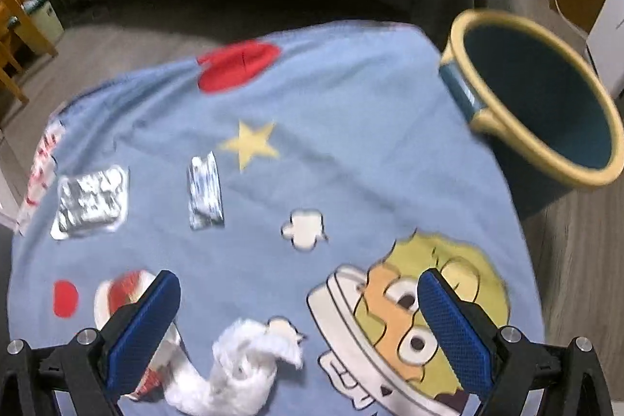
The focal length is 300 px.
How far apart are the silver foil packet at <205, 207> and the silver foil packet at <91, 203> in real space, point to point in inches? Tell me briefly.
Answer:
Looks like 4.9 inches.
